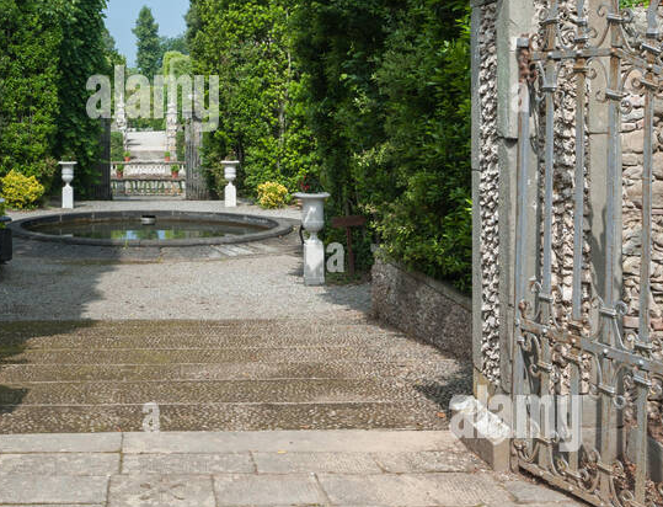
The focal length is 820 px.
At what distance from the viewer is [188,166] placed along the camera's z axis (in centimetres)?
2603

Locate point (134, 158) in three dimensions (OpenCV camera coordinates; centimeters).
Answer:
(-861, -415, 3494)

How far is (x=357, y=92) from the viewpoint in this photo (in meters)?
9.16

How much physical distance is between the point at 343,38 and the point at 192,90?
48.8 feet

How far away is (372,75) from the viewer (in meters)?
8.57

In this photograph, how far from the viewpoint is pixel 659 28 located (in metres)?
3.84

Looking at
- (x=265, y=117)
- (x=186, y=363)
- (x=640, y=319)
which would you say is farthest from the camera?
(x=265, y=117)

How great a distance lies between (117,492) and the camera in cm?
403

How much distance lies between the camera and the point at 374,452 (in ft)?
15.9

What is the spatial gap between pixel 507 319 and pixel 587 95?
1.23 m

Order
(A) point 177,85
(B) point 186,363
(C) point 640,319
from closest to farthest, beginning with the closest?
(C) point 640,319, (B) point 186,363, (A) point 177,85

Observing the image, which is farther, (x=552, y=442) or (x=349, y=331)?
(x=349, y=331)

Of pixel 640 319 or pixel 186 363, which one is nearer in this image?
pixel 640 319

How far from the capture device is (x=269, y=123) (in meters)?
21.4

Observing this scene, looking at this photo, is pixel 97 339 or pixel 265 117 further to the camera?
pixel 265 117

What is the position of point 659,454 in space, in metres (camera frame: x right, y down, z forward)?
(1.46, 0.90, 4.35)

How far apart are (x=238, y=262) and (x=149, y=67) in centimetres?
6713

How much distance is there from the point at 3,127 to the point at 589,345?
1732 centimetres

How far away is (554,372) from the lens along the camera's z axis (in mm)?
4457

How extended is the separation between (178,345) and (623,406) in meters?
4.05

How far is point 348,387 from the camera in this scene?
20.6 ft

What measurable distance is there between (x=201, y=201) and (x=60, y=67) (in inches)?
250

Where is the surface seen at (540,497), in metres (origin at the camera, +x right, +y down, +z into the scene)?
(0.95, 1.14, 4.39)
